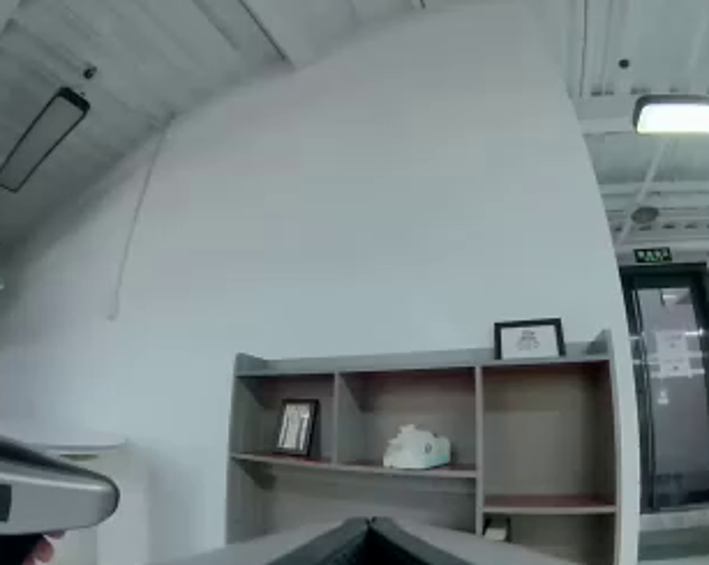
### What is the depth value of the surface at (426, 328)? Roughly is fine.
The depth is 848 mm.

### What is the depth value of the surface at (412, 377)? Roughly is fine.
The depth is 795 mm.

### What is the depth value of the surface at (209, 437)? Roughly is fine.
The depth is 1011 mm.

### What is the depth value of the surface at (652, 231)? Roughly is fine.
The depth is 2339 mm.

### What is the depth value of the surface at (176, 79)? Roughly is fine.
The depth is 1886 mm.

### What is the depth value of the surface at (125, 526)? Roughly is fine.
The depth is 1039 mm.

### how far is the surface at (209, 437) from the surface at (426, 328) in real life
Roughly is fine.
I get 775 mm.

### Please report the distance between the lens and the surface at (497, 448). Roughly is fine.
I'd say 660 mm.

